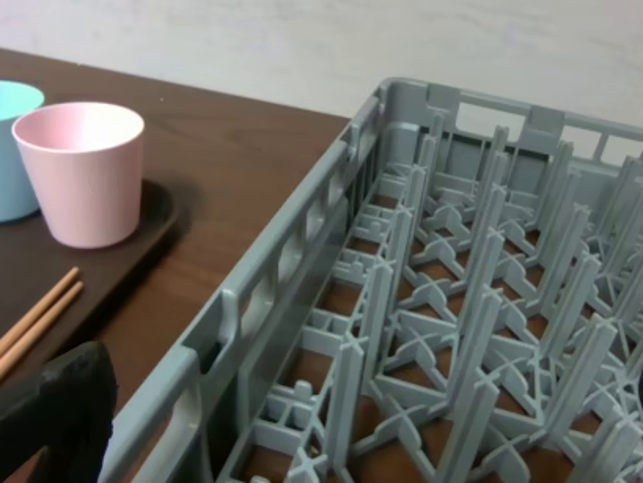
The along-axis distance from the fingertips to the grey rack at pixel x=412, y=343 works out to 164 millimeters.
Seen from the wrist camera, the grey rack is offset from the fingertips by 17 millimeters right.
